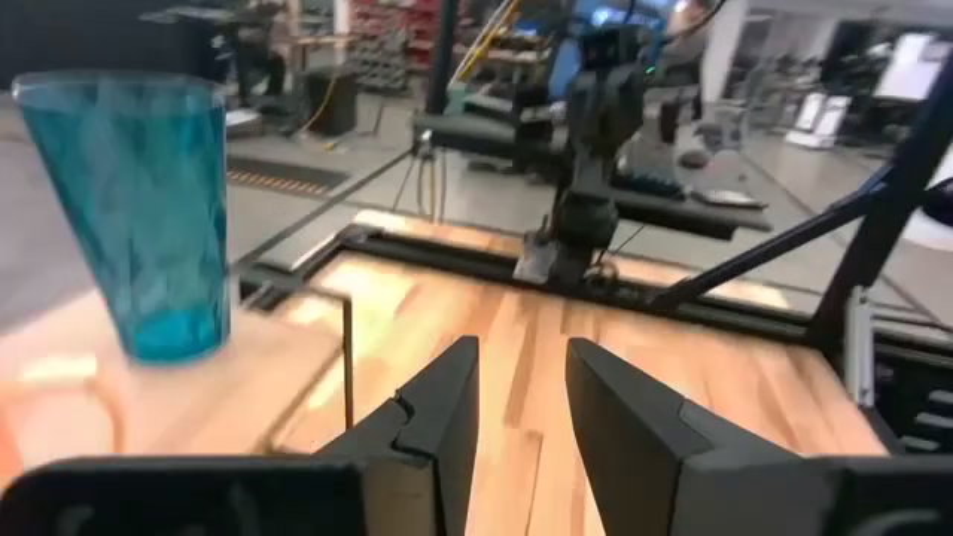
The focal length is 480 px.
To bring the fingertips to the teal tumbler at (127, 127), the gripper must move 17.3cm to the left, 4.3cm up and 13.1cm forward.
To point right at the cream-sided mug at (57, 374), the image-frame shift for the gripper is down.
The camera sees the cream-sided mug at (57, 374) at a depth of 26.9cm.
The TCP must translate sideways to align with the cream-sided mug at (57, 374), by 24.9cm to the left.
